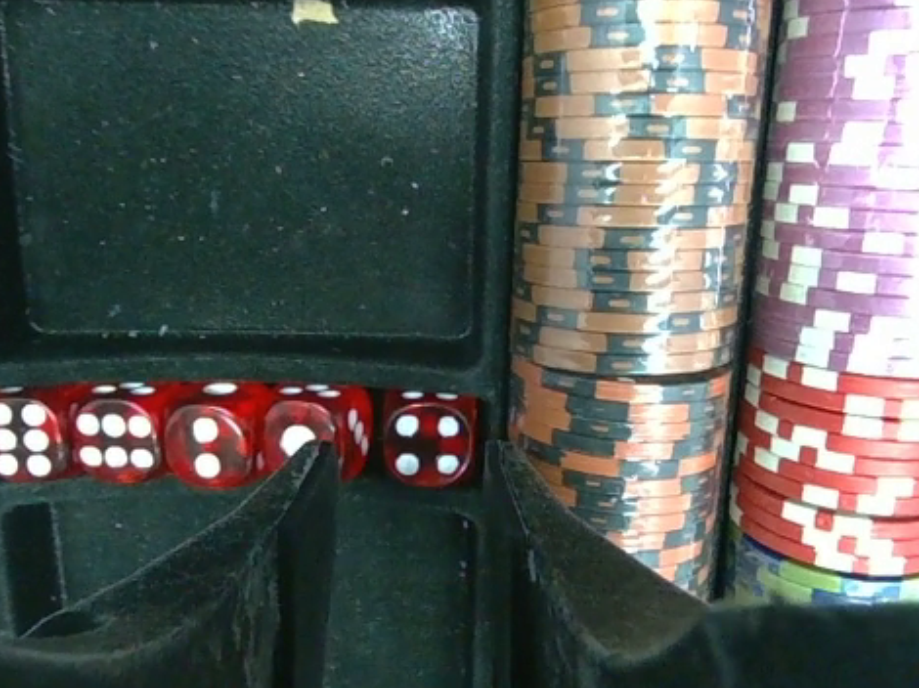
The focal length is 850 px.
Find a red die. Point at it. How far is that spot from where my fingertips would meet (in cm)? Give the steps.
Where the fingertips would meet: pixel (414, 459), depth ~ 14.9 cm
Red die: pixel (425, 423), depth ~ 16.0 cm
Ahead = object depth - fingertip depth = 16.0 - 14.9 = 1.1 cm
Right of the fingertips ~ 0.2 cm
Down from the fingertips ~ -0.5 cm
Distance = sqrt(ahead**2 + right**2 + down**2) = sqrt(1.1**2 + 0.2**2 + (-0.5)**2) = 1.2 cm
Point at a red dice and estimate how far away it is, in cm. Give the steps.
Pixel: (321, 413)
Opposite edges: (264, 425), (369, 433)
Size in the image = sqrt((369 - 264)**2 + (433 - 425)**2) = 105 px
Actual size ~ 2.0 cm
Depth = focal length * actual size / size in the image = 850 * 2.0 / 105 = 16.2 cm
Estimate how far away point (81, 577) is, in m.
0.19
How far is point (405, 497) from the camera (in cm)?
16.9
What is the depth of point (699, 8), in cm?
12.3
